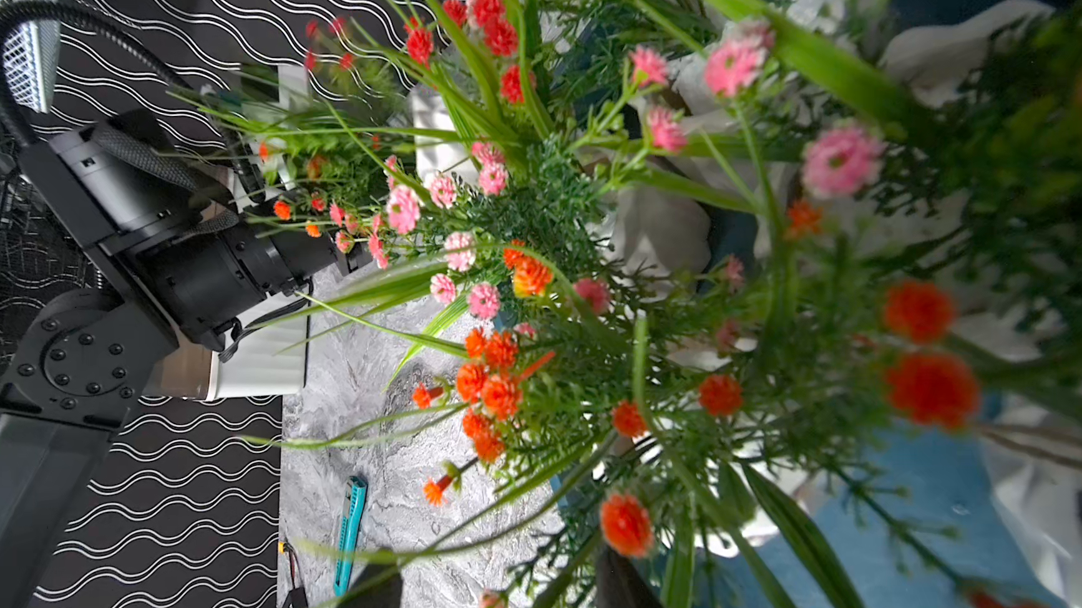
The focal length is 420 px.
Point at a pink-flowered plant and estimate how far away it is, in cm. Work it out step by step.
Position in the image: (844, 153)
Endpoints: (825, 131), (859, 189)
Apparent span = √((859 − 825)² + (189 − 131)²) = 67 px
Actual span ≈ 1.1 cm
Distance = focal length × actual span / apparent span = 420 × 1.1 / 67 = 6.9 cm
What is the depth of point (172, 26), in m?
0.448
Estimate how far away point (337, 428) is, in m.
0.564
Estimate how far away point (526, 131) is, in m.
0.129
